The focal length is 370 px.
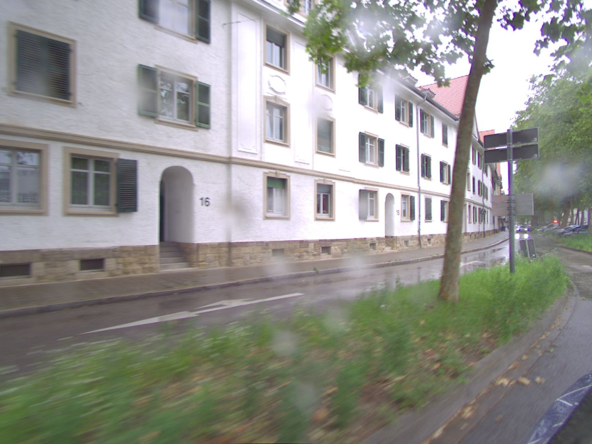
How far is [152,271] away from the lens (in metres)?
11.3

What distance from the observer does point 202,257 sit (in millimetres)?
12521

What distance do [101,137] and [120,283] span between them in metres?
4.08

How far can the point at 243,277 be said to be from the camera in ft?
35.4

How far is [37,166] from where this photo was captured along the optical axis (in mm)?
9306

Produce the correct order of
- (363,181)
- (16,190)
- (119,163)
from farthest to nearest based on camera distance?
(363,181) > (119,163) > (16,190)

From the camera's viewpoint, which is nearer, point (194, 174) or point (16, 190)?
point (16, 190)

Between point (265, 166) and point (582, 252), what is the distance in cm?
2041

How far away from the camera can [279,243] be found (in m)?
14.9

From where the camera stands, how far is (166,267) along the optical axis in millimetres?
11874

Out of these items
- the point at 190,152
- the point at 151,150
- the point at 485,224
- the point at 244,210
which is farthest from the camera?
the point at 485,224

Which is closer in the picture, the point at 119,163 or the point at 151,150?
the point at 119,163

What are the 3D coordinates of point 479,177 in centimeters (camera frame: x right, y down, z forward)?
(1956, -461, 4052)

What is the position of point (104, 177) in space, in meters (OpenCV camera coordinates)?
(-5.89, -1.33, 10.94)

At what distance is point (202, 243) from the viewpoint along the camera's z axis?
41.1 ft

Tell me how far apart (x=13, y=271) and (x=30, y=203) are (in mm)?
1698

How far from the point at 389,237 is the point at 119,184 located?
16.6 metres

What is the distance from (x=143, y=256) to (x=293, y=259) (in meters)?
6.39

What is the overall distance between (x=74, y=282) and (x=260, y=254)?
6.52 metres

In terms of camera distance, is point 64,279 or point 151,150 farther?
point 151,150

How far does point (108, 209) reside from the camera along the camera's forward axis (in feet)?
34.6

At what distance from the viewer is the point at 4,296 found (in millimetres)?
7587

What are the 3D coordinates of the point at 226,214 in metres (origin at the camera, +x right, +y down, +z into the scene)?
(-2.55, -0.28, 13.35)
